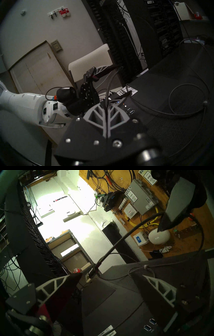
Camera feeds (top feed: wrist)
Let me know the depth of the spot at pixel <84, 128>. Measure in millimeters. 66
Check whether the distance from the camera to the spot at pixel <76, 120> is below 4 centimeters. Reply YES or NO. NO
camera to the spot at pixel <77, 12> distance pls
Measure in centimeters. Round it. 86
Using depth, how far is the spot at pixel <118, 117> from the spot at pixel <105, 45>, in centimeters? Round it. 74
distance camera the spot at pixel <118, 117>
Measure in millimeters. 88
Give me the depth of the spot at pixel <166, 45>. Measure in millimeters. 422
